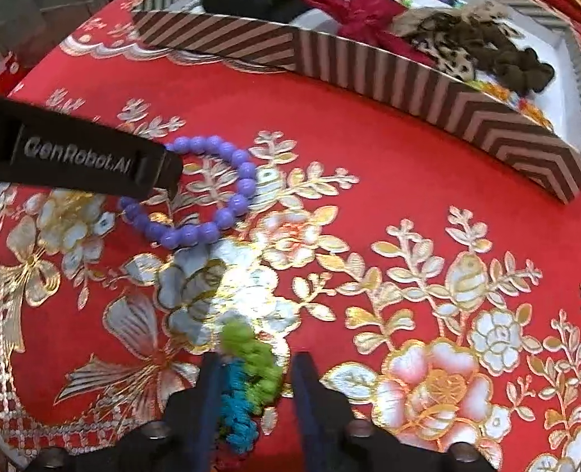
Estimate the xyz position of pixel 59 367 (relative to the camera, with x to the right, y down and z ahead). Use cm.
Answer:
(-10.8, 6.0, 12.7)

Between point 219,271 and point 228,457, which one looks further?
point 219,271

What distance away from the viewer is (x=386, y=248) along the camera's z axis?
0.479ft

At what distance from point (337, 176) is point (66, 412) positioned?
169 mm

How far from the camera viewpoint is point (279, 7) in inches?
8.73

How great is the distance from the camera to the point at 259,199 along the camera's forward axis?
0.161 meters

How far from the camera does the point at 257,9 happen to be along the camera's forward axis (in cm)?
19.4

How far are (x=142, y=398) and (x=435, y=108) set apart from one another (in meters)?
0.197

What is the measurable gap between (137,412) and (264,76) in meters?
0.199

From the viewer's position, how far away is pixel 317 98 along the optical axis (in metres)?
0.191

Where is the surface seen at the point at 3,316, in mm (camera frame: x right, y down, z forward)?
(-159, 41, 140)

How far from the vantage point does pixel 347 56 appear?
0.549 ft

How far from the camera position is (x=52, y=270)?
0.151 m

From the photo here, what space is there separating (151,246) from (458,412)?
154 millimetres

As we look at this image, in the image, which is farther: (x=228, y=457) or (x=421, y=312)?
(x=421, y=312)

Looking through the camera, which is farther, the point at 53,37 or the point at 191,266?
the point at 53,37

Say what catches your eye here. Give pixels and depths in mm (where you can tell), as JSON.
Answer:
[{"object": "purple bracelet", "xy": [215, 227]}, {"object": "tray", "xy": [358, 63], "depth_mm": 167}]

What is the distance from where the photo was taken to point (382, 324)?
0.431ft
